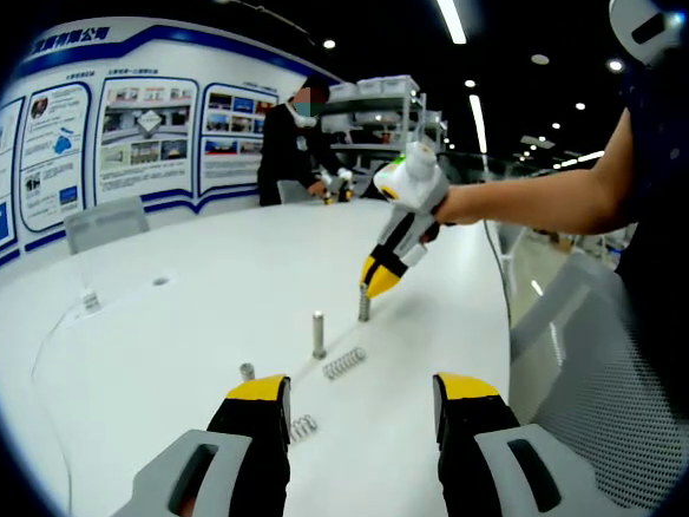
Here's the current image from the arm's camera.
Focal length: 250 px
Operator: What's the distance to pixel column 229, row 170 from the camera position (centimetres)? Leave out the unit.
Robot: 220
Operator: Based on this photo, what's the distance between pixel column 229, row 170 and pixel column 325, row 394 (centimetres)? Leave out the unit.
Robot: 249
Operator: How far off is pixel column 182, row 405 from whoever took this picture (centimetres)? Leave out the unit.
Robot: 18
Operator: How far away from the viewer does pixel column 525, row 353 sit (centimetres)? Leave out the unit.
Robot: 27
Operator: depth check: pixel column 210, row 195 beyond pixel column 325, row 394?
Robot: yes
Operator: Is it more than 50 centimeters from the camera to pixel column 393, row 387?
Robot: no
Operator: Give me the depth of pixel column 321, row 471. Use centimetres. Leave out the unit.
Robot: 14
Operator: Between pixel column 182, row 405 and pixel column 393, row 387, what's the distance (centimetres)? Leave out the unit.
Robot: 22
